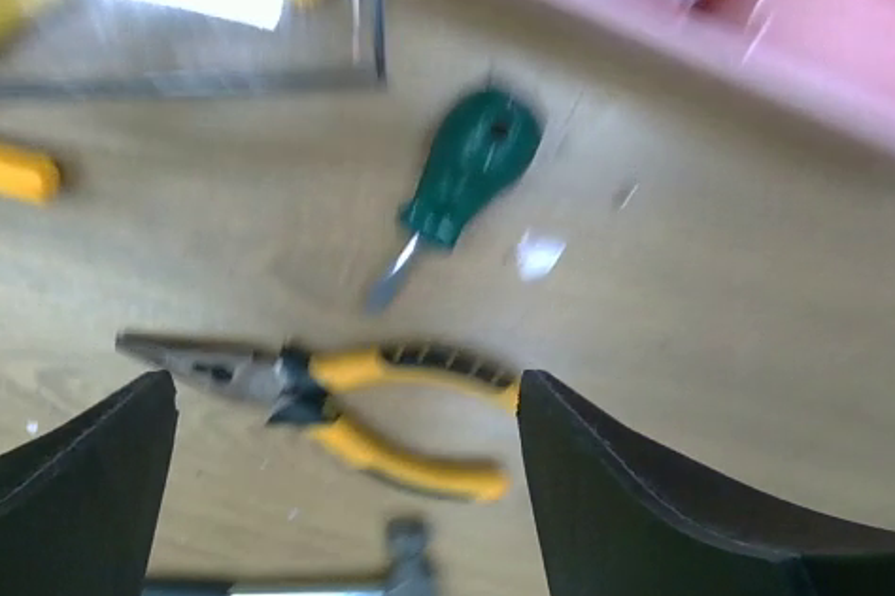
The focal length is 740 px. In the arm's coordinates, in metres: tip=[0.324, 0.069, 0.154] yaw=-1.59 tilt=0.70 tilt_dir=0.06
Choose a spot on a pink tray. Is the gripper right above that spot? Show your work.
Pink tray: pixel (837, 10)
Spot straight below the gripper: (385, 278)
Offset right in the picture ≈ 0.160 m
Offset up in the picture ≈ 0.096 m
Picture right, in the arm's axes = (cos(yaw), sin(yaw)) = (cos(-1.59), sin(-1.59)) = (-0.019, -1.000)
Picture up, in the arm's axes = (-sin(yaw), cos(yaw)) = (1.000, -0.019)
Move = offset right · picture right + offset up · picture up = 0.160 · (-0.019, -1.000) + 0.096 · (1.000, -0.019) = (0.093, -0.162) m
Target = tip + move = (0.324, 0.069) + (0.093, -0.162) = (0.417, -0.093) m
Distance to move = √(0.093² + (-0.162)²) = 0.187 m
Lined up (within 0.02 m)? 0.187 ≥ 0.02, so no
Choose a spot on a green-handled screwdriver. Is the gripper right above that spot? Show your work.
Green-handled screwdriver: pixel (486, 142)
Spot straight below the gripper: (385, 278)
Offset right in the picture ≈ 0.036 m
Offset up in the picture ≈ 0.051 m
Picture right, in the arm's axes = (cos(yaw), sin(yaw)) = (cos(-1.59), sin(-1.59)) = (-0.019, -1.000)
Picture up, in the arm's axes = (-sin(yaw), cos(yaw)) = (1.000, -0.019)
Move = offset right · picture right + offset up · picture up = 0.036 · (-0.019, -1.000) + 0.051 · (1.000, -0.019) = (0.050, -0.037) m
Target = tip + move = (0.324, 0.069) + (0.050, -0.037) = (0.374, 0.032) m
Distance to move = √(0.050² + (-0.037)²) = 0.062 m
Lined up (within 0.02 m)? 0.062 ≥ 0.02, so no
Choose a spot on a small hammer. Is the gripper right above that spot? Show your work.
Small hammer: pixel (405, 591)
Spot straight below the gripper: (385, 278)
Offset right in the picture ≈ 0.006 m
Offset up in the picture ≈ -0.128 m
Picture right, in the arm's axes = (cos(yaw), sin(yaw)) = (cos(-1.59), sin(-1.59)) = (-0.019, -1.000)
Picture up, in the arm's axes = (-sin(yaw), cos(yaw)) = (1.000, -0.019)
Move = offset right · picture right + offset up · picture up = 0.006 · (-0.019, -1.000) + (-0.128) · (1.000, -0.019) = (-0.128, -0.004) m
Target = tip + move = (0.324, 0.069) + (-0.128, -0.004) = (0.196, 0.065) m
Distance to move = √((-0.128)² + (-0.004)²) = 0.128 m
Lined up (within 0.02 m)? 0.128 ≥ 0.02, so no
